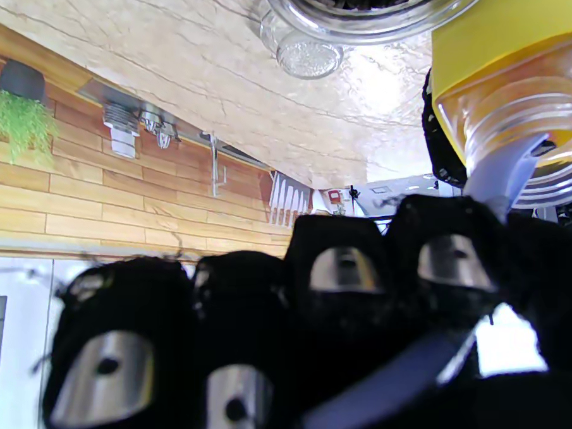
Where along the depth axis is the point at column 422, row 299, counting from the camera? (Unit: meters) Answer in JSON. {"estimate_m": 0.083}
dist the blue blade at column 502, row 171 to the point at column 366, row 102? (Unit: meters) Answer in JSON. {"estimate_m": 0.403}
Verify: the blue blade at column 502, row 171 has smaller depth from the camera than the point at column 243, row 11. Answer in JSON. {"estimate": true}
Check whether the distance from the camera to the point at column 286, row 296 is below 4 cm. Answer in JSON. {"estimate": false}
